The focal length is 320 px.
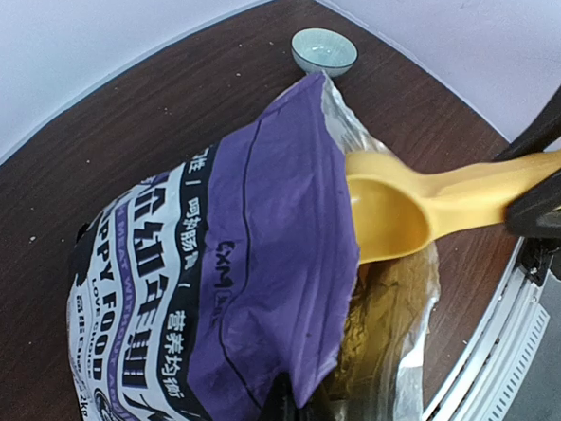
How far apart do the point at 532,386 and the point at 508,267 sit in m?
0.197

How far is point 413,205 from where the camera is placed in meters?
0.125

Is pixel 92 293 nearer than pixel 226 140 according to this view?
No

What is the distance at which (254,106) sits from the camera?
480mm

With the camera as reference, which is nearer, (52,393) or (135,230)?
(135,230)

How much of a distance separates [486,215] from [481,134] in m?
0.532

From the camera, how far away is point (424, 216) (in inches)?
4.94

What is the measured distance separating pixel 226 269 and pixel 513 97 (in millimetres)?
685

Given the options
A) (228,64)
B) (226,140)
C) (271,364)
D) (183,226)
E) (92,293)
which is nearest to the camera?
(271,364)

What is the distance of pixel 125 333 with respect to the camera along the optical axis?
0.146 m

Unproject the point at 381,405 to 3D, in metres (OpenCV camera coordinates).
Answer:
(0.038, 0.074, 0.102)

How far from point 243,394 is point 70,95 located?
0.581 m

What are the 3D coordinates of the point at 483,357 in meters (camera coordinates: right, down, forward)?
(0.282, 0.203, 0.348)

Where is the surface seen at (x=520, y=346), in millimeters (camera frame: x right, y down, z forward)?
(362, 202, 355)

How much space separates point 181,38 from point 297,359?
24.86 inches

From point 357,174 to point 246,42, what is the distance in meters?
0.531

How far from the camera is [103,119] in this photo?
1.460 feet

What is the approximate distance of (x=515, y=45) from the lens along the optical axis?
43.9cm

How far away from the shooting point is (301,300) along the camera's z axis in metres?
0.088

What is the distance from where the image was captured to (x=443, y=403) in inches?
12.57

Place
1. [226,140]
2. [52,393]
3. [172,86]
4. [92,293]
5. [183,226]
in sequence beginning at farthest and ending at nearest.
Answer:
[172,86]
[52,393]
[92,293]
[226,140]
[183,226]

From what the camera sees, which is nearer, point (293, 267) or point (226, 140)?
point (293, 267)

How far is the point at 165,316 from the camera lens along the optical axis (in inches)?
4.98
